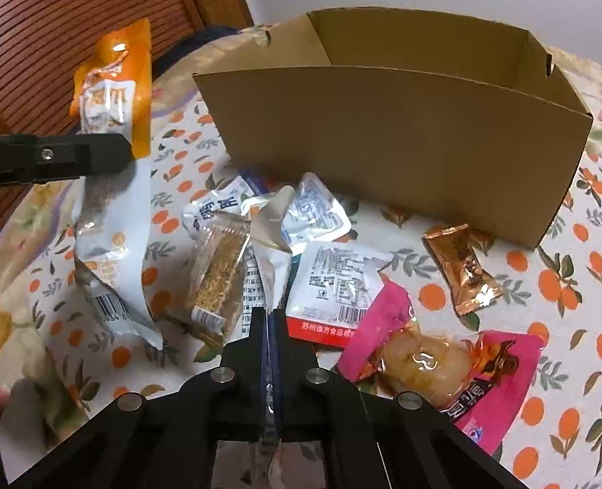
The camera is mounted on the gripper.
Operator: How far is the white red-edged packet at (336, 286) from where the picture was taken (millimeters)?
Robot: I'd say 184 mm.
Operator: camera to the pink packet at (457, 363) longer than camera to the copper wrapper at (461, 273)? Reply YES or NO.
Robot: NO
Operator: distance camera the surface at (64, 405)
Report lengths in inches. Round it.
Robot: Close to 8 in.
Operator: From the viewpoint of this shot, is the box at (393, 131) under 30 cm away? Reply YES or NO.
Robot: YES
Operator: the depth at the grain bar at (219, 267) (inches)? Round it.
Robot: Depth: 8 in.
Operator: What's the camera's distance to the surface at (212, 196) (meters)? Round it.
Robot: About 0.28 m.
